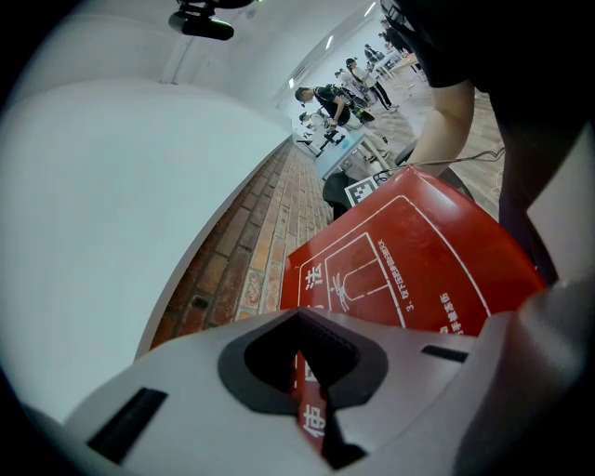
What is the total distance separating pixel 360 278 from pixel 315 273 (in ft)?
0.15

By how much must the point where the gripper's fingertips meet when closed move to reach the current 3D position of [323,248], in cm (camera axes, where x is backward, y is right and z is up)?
(-3.9, 2.3, 4.3)

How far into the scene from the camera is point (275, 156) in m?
1.23

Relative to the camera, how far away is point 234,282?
13.93 inches

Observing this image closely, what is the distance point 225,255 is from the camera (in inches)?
14.97

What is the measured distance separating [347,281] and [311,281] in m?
0.04

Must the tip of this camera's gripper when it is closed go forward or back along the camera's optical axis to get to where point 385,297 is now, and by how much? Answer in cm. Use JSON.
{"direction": "back", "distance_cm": 3.9}

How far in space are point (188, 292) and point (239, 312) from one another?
0.13 meters

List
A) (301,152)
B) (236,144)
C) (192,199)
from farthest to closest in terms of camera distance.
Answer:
(301,152) > (236,144) > (192,199)

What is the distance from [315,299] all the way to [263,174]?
0.89m

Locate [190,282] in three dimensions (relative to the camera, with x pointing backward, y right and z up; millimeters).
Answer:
(-279, -245, -101)

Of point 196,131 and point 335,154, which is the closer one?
point 196,131

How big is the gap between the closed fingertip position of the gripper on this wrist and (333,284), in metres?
0.03

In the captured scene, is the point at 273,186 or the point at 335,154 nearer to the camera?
the point at 273,186

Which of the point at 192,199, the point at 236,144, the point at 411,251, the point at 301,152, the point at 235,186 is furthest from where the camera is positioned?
the point at 301,152

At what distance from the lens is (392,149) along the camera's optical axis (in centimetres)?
176.3

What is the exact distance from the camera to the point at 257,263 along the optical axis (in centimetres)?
43.4

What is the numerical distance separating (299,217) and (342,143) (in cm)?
185.7

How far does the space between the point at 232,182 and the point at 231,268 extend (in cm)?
24.5

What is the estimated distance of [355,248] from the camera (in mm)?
123

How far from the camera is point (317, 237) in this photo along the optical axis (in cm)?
16.2

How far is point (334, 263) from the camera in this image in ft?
0.43

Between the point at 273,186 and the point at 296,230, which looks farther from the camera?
the point at 273,186

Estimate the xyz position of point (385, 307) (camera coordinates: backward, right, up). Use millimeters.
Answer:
(-69, 53, -40)

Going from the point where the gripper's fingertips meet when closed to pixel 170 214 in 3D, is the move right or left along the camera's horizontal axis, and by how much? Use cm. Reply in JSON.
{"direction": "left", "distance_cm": 23.1}

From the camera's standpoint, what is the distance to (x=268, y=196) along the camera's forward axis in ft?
2.34

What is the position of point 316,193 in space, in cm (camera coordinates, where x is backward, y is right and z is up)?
(-126.3, 20.7, 42.7)
